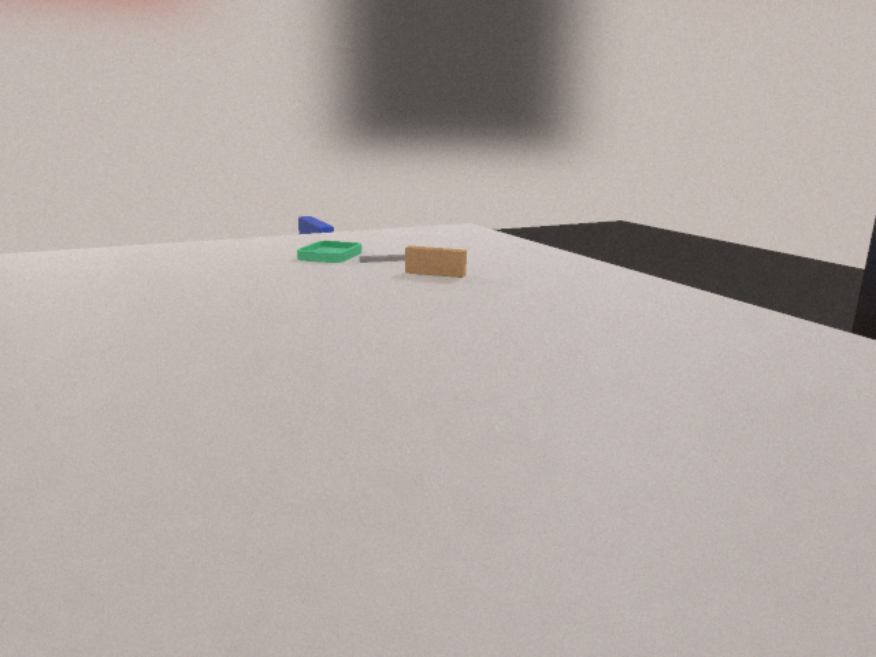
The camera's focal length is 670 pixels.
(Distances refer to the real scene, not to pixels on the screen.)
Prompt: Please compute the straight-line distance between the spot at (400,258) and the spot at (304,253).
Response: 12 centimeters

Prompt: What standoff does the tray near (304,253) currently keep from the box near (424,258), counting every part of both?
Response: 10 centimeters

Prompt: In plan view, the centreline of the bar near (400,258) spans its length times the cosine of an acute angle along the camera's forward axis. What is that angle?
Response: 74 deg

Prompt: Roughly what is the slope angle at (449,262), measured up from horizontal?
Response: 90 deg

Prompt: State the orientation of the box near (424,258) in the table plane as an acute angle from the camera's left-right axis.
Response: 18 deg

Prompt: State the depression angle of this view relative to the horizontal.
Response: 17 deg

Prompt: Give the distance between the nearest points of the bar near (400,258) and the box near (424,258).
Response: 6 centimeters

